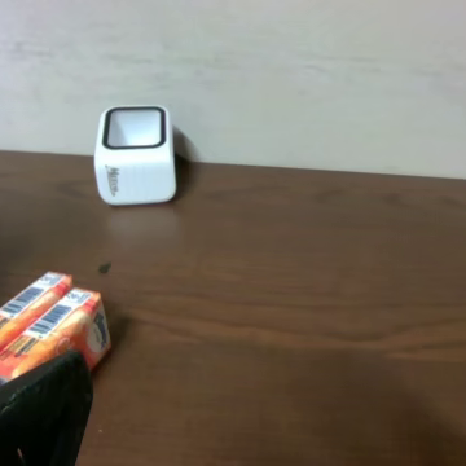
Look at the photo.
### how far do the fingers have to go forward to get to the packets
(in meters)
0.133 m

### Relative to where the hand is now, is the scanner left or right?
Left

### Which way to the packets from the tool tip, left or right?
Left

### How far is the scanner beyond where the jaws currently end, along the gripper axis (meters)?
0.396 m

